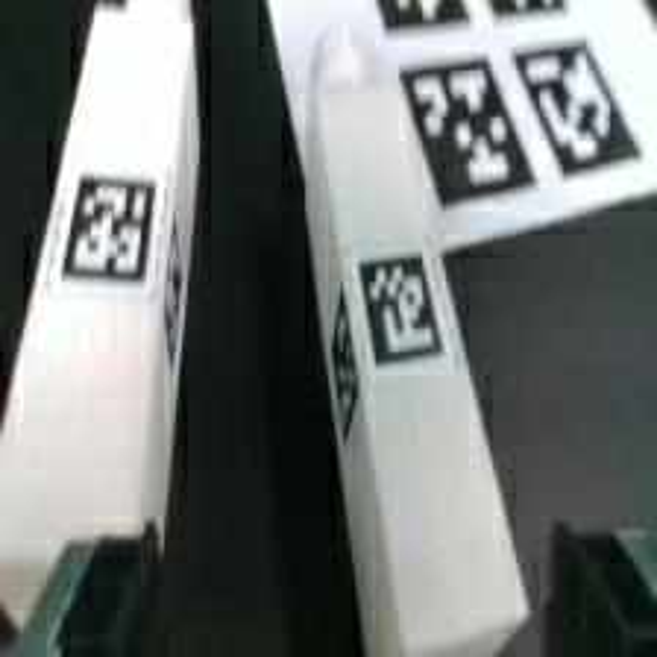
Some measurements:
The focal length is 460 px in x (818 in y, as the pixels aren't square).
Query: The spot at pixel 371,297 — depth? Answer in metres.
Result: 0.128
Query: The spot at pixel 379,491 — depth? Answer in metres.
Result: 0.109
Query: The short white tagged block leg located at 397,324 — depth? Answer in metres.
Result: 0.126
